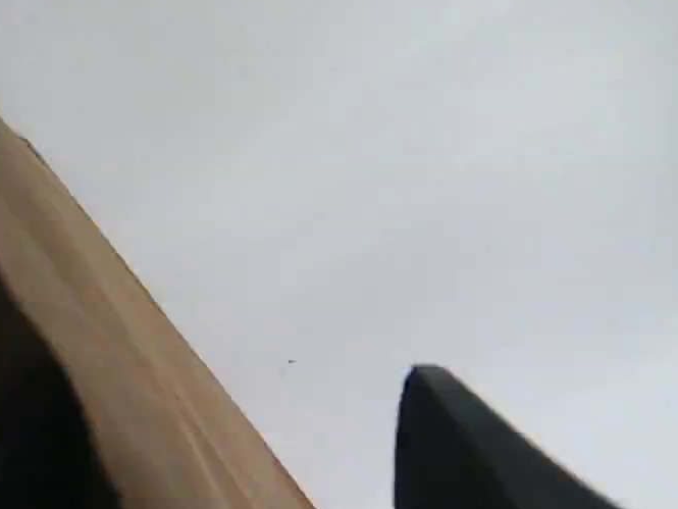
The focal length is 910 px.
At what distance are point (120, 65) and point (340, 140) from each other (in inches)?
3.98

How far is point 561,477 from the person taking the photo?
0.294ft

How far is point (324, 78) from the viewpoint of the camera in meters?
0.40

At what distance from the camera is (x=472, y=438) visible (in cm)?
9.7

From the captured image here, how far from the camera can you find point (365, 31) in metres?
0.40

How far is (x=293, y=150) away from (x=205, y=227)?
5.0 centimetres

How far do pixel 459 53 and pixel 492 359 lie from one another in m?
0.13

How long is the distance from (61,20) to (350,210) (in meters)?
0.15

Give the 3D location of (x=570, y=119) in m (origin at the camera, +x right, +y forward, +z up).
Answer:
(0.096, 0.396, 0.057)

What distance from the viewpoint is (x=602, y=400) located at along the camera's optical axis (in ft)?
1.19

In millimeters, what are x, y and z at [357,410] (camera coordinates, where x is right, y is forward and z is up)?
(7, 357, -60)

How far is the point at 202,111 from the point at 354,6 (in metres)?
0.08

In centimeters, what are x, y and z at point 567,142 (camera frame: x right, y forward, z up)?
(9.4, 39.3, 4.7)

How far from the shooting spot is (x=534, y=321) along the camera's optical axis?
37.1 cm

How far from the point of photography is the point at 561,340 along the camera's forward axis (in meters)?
0.37

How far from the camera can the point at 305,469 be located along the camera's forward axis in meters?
0.35

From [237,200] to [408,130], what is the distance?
0.258 feet

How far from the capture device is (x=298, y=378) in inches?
14.14
